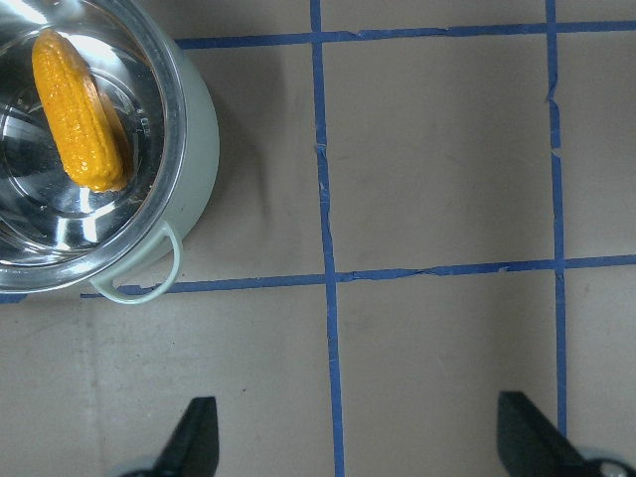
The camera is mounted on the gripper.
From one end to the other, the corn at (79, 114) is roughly 13.8 cm.
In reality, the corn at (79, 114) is 5.6 cm wide.
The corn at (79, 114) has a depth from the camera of 36.7 cm.
